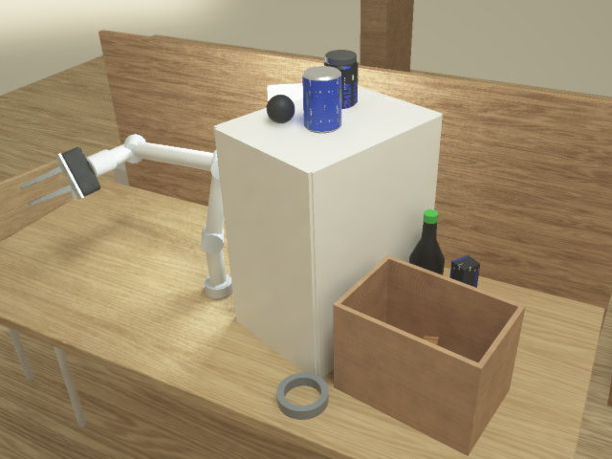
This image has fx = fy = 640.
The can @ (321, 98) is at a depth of 3.9 feet.
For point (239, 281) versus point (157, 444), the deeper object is point (157, 444).
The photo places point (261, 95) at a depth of 6.0 feet.
